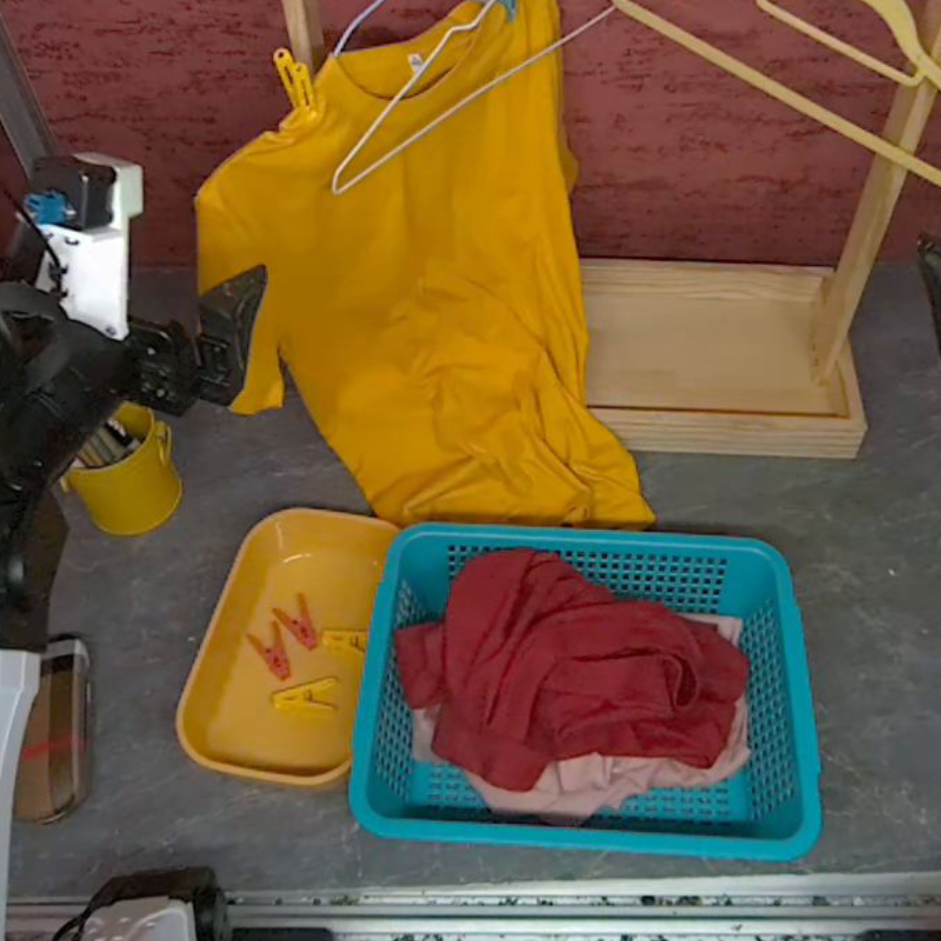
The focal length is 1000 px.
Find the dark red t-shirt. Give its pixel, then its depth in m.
(530, 674), 0.765 m
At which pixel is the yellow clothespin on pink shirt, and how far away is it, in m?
(302, 694), 0.885 m
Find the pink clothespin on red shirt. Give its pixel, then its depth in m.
(304, 628), 0.924 m
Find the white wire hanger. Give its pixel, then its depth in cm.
(338, 186), 78.1 cm
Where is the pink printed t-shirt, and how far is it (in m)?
(589, 787), 0.803 m
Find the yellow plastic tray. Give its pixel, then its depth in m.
(272, 696), 0.881 m
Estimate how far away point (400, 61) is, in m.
0.81
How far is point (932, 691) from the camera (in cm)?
90.9
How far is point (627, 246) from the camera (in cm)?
123.2
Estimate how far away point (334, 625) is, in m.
0.93
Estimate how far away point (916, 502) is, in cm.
104.2
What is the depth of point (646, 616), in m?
0.80
